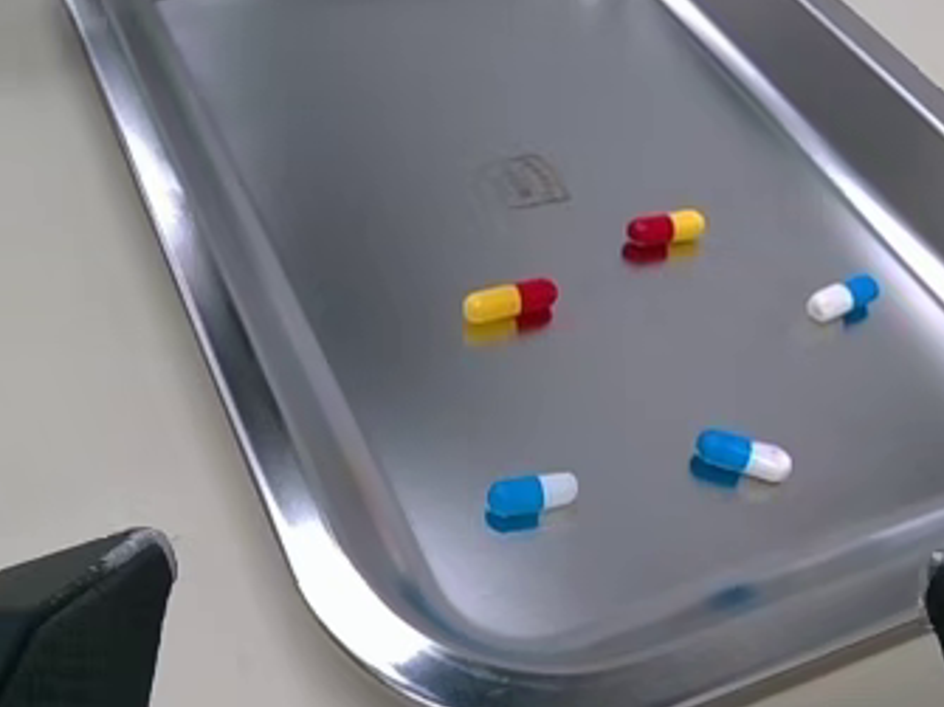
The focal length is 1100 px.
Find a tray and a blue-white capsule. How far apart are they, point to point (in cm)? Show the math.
Tray: at (401, 69), depth ≈ 31.3 cm
Blue-white capsule: at (722, 449), depth ≈ 23.2 cm
Gap across the image ≈ 13.4 cm
Depth gap = 31.3 − 23.2 = 8.1 cm
Total distance = √(gap across the image² + depth gap²) = √(13.4² + 8.1²) = 15.7 cm
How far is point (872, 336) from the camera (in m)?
0.27
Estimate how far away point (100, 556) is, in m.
0.09
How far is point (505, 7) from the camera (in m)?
0.34
